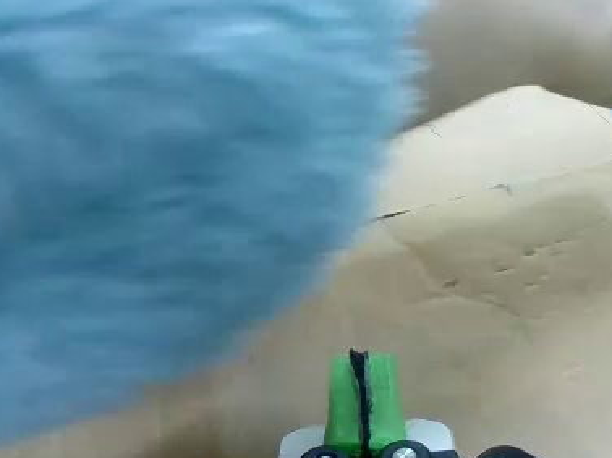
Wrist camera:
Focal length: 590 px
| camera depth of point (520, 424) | 15.6 centimeters. |
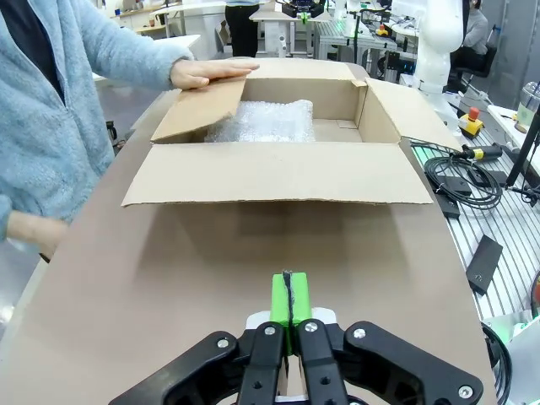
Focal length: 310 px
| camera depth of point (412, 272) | 36.2 centimeters. |
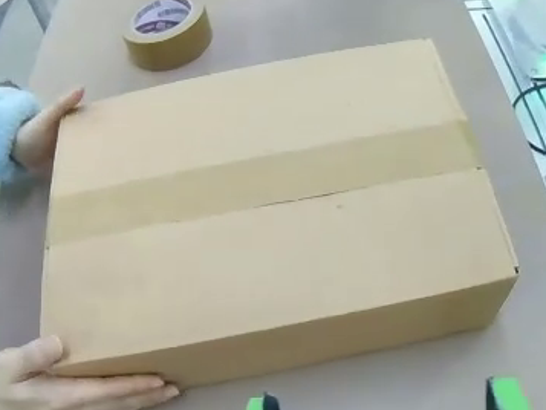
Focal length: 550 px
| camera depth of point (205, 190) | 43.0 centimeters. |
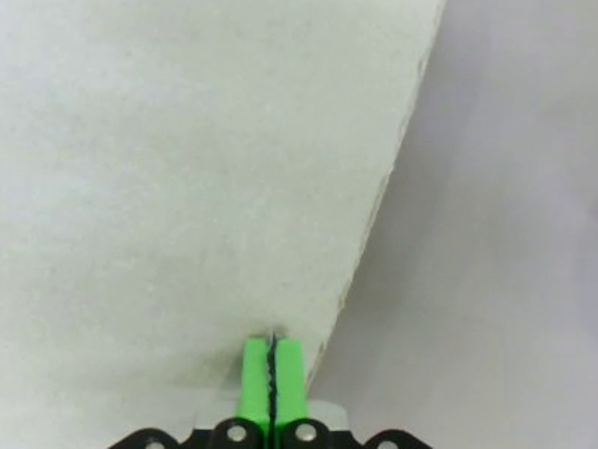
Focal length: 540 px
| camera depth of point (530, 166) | 20.5 centimeters. |
